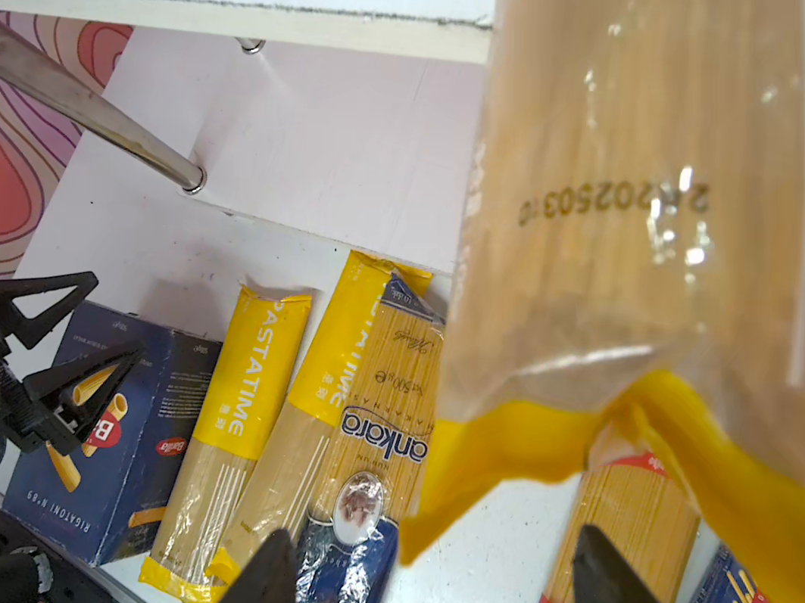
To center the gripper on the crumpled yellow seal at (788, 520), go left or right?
Right

